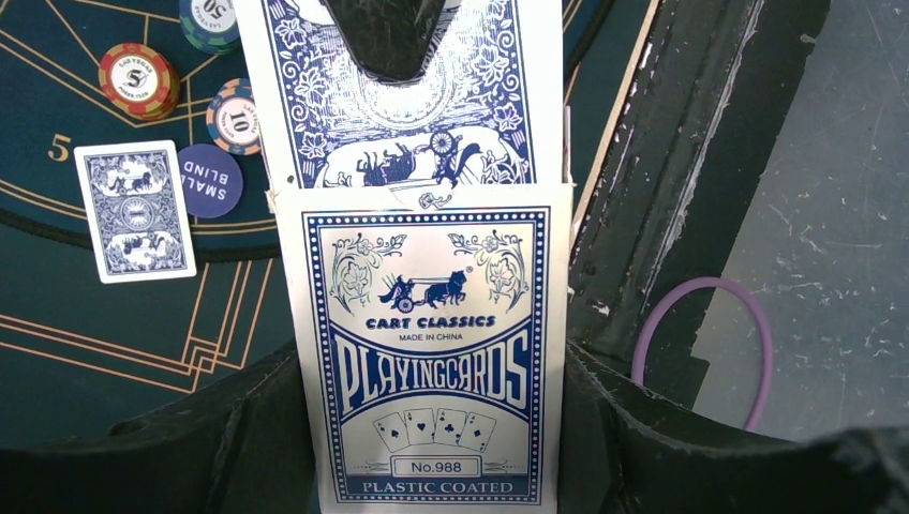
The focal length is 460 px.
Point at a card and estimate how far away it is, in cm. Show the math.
Position in the image: (137, 216)
Endpoints: (123, 144), (147, 279)
Apparent size = √((147 − 123)² + (279 − 144)²) = 137 px
Real size ≈ 8.8 cm
Depth = focal length × real size / apparent size = 460 × 8.8 / 137 = 29.5 cm
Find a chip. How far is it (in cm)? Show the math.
Position in the image: (232, 118)
Endpoints: (227, 82), (235, 153)
Apparent size = √((235 − 227)² + (153 − 82)²) = 71 px
Real size ≈ 4.4 cm
Depth = focal length × real size / apparent size = 460 × 4.4 / 71 = 28.5 cm
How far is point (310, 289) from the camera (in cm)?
10.4
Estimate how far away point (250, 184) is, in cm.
30.0
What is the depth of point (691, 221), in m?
0.327
